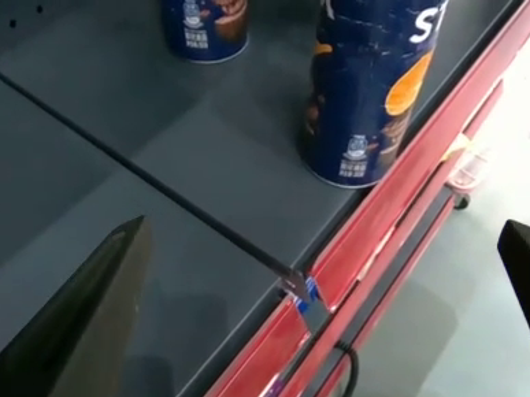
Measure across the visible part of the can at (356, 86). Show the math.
Real span ≈ 5.9 cm
Edge pixels: (311, 77), (416, 98)
Apparent span = √((416 - 311)² + (98 - 77)²) = 107 px
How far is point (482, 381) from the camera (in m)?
1.227
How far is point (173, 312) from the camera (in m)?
0.255
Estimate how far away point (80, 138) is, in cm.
31.1
